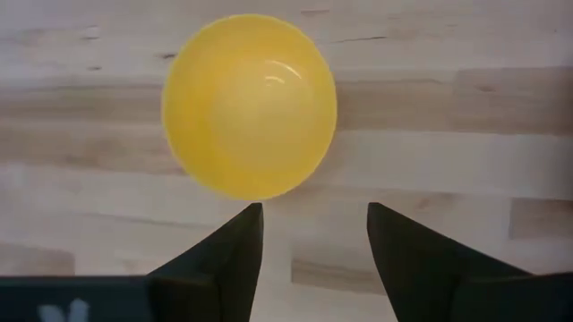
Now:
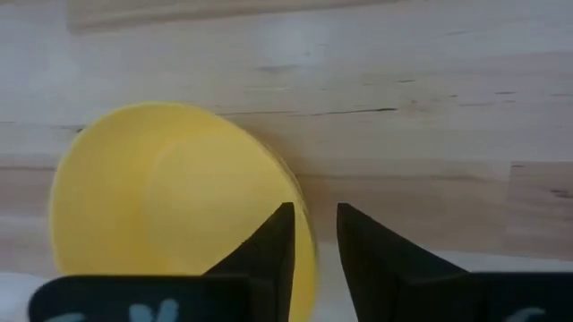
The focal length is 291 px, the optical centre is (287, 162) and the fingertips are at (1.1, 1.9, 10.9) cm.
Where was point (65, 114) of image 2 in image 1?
[160, 44]
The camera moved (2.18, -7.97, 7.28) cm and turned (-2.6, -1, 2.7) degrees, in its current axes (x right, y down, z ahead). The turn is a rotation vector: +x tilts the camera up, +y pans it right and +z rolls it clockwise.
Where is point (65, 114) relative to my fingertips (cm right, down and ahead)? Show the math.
Match in image 1: (160, 44)
Lens distortion: small
Without the rotation = (160, 44) rotated by (2.6, 1, -2.7) degrees = (158, 35)
Parallax in x = 158 - 65 = 93 px
Pixels from centre = 158 - 287 = -129 px
Depth = (focal length * move right - pixels from centre * move ahead) / parallax = (291 * 2.18 - (-129) * 7.28) / 93 = (634.38 - (-939.12)) / 93 = 1573.5 / 93 = 16.9 cm
Right of the camera ~ -13.0 cm
Down from the camera ~ -2.9 cm
From the fingertips = (right, down, depth) - fingertips = (-13.0, -2.9, 16.9) - (1.1, 1.9, 10.9) = (-14.1, -4.8, 6.0) cm
Between the fingers? no
